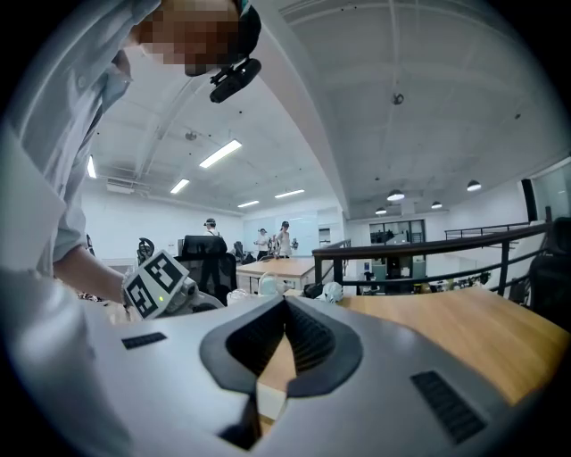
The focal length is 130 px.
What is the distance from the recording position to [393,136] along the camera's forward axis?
7.952 feet

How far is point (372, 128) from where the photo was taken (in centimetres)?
235.2

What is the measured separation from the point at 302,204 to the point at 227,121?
4129mm

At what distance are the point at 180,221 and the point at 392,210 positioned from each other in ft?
30.905

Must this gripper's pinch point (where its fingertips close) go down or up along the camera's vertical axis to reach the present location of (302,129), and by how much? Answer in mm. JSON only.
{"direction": "up", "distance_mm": 1034}

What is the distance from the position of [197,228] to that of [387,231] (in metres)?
8.888

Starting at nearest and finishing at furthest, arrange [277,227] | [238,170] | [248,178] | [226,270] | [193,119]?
[226,270] → [193,119] → [238,170] → [248,178] → [277,227]

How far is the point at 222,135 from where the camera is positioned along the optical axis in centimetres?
270.3

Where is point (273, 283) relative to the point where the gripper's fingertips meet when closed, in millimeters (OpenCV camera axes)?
(-49, 169, 400)

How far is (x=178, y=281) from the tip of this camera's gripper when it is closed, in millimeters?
178

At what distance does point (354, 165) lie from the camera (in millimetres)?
3842

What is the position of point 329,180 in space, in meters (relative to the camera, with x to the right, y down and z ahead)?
(0.800, -0.892, 2.409)

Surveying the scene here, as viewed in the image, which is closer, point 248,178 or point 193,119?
point 193,119

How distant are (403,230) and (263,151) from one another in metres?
6.865

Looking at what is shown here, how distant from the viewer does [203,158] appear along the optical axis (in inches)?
133.43

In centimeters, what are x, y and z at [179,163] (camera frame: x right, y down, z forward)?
(-341.7, -202.5, 333.7)

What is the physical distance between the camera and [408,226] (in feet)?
16.911

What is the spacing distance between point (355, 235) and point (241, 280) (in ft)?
18.457

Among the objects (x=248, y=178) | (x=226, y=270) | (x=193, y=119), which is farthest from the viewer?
(x=248, y=178)

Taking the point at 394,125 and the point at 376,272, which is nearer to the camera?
the point at 394,125

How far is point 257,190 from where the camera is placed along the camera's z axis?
236.75 inches

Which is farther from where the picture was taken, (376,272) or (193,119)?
(376,272)

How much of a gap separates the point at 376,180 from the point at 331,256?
17.325 feet

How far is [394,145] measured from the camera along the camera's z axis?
2738 millimetres

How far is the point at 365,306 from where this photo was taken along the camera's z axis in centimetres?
53.7

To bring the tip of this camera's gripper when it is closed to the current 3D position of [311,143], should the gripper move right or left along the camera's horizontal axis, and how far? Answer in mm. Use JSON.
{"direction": "right", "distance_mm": 284}

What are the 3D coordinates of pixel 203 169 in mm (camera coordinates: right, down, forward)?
(-2830, -1978, 3894)
